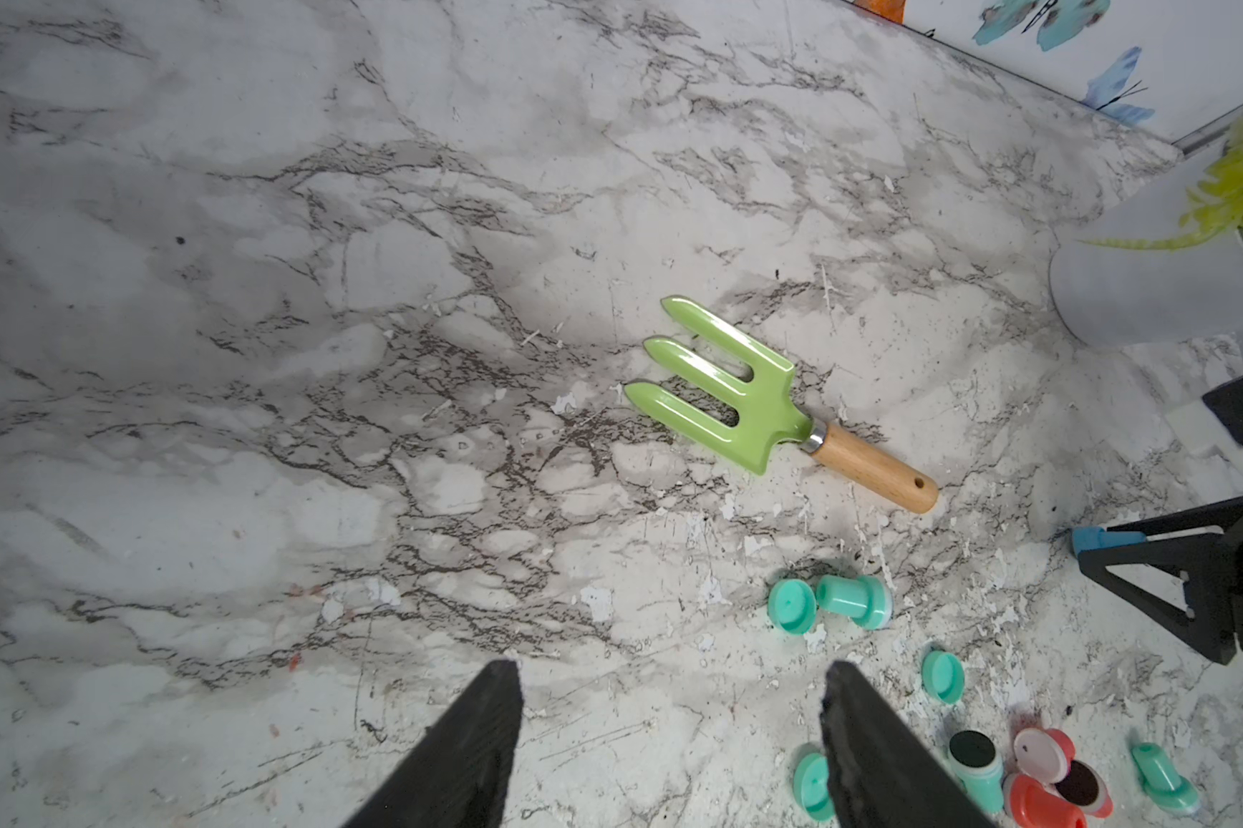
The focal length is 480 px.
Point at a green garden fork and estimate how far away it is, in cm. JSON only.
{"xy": [770, 424], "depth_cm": 27.5}
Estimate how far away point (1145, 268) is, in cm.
34.7
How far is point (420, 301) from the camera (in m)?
0.222
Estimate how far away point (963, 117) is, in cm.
41.9
